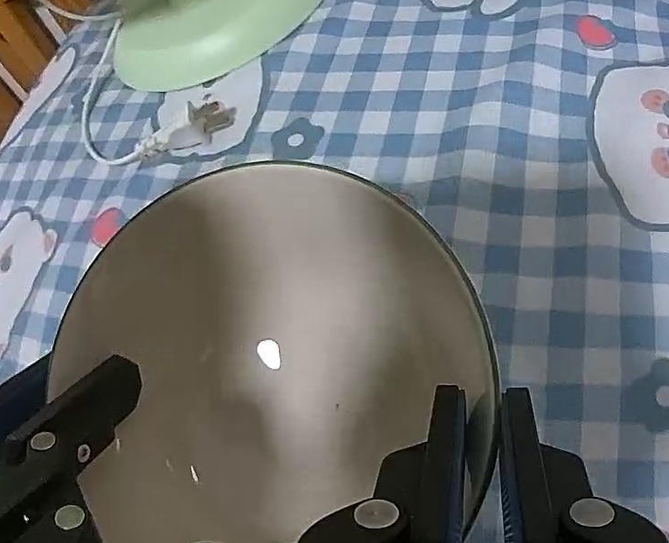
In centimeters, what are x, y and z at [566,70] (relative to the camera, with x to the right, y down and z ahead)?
(11.6, -10.6, 25.7)

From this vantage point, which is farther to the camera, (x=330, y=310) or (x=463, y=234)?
(x=463, y=234)

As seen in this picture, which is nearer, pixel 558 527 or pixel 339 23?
pixel 558 527

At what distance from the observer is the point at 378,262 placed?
155 millimetres

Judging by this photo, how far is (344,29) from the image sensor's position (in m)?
0.316

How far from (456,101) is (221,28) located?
16.1 centimetres

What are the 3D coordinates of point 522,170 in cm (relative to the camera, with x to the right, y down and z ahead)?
(8.4, -4.6, 23.8)

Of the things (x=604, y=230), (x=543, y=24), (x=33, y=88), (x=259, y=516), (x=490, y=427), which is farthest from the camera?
(x=33, y=88)

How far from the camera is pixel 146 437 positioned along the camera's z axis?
0.543 feet

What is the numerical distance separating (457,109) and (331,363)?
153 mm

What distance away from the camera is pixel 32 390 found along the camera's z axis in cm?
14.7

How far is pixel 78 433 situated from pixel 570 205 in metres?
0.207

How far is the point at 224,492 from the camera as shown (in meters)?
0.171

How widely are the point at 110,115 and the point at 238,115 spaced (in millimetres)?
108

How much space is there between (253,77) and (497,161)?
0.523ft

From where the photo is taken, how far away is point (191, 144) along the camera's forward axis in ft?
1.004

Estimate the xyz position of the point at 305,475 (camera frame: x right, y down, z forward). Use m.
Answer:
(-0.012, 0.066, 0.173)

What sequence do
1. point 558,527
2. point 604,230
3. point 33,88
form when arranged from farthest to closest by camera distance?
point 33,88, point 604,230, point 558,527

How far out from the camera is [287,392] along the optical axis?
182mm

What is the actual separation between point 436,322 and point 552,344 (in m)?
0.087

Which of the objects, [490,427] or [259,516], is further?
[259,516]

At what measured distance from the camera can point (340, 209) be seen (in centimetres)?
15.6

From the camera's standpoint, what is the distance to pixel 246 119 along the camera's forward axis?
0.992ft
